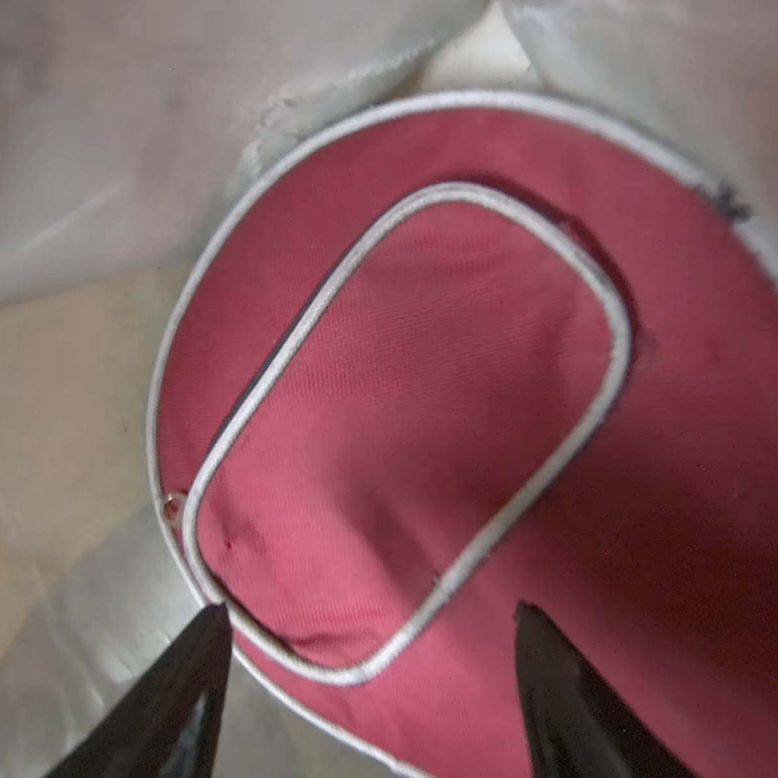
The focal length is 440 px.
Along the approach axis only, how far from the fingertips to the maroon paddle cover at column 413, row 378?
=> approx. 56 mm
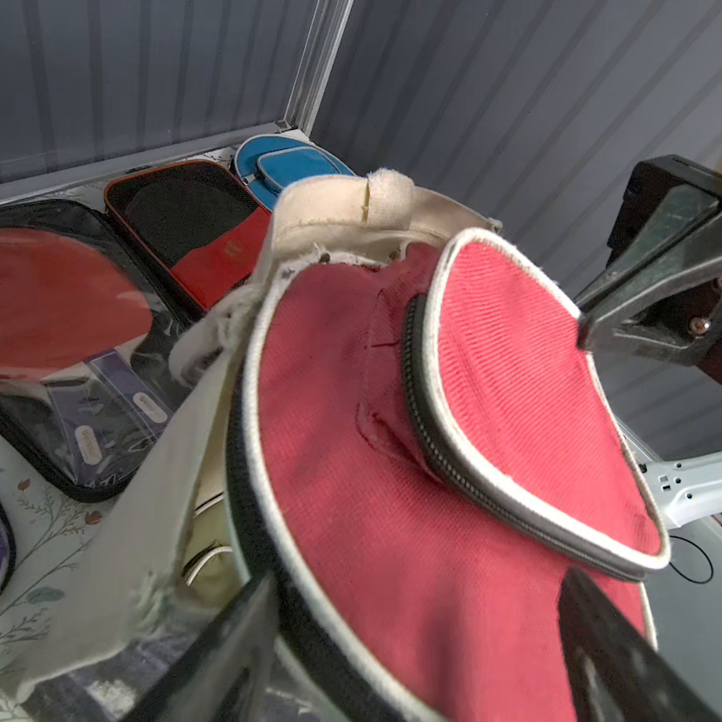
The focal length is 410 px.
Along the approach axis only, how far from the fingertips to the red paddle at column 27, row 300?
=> approx. 282 mm
